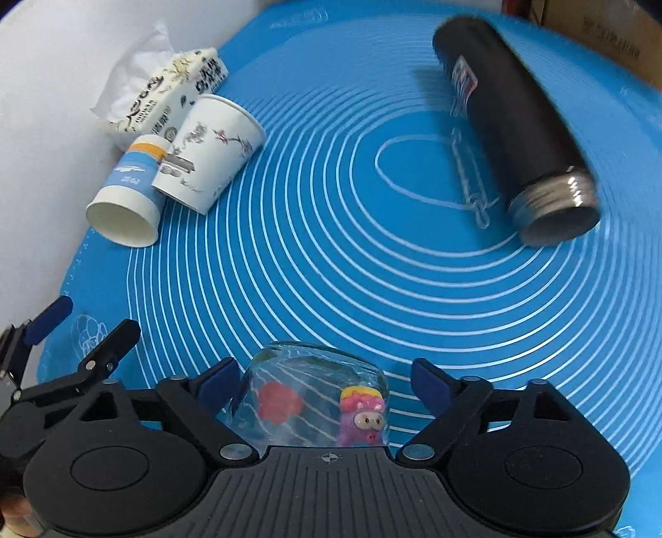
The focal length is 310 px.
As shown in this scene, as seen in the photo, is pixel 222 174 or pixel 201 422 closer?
pixel 201 422

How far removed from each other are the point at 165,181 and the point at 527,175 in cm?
22.4

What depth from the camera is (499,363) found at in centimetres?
15.7

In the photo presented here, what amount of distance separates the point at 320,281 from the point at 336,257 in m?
0.018

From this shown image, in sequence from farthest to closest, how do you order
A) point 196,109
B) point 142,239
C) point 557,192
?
1. point 142,239
2. point 196,109
3. point 557,192

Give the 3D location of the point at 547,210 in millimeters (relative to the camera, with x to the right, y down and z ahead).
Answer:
(108, -40, 125)

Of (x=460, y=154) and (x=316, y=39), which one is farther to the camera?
(x=316, y=39)

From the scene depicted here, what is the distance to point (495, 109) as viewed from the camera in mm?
146

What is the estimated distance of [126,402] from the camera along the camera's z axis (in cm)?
6.7

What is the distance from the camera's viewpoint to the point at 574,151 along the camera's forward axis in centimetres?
11.9

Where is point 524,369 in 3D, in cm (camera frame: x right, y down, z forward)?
(11.3, 4.7, 15.2)

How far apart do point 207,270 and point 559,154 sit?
0.779 feet

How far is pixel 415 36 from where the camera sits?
9.77 inches

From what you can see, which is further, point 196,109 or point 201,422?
point 196,109

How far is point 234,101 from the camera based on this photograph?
264 millimetres

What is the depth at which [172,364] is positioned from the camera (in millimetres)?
198

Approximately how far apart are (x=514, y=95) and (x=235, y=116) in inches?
7.23

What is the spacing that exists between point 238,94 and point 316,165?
0.496ft

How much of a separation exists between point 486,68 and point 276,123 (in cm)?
17.8

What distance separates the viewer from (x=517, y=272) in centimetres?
16.8

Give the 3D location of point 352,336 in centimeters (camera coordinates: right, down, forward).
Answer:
(1.1, 2.7, 17.9)

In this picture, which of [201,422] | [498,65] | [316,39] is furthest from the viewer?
[316,39]

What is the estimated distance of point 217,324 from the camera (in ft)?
0.653
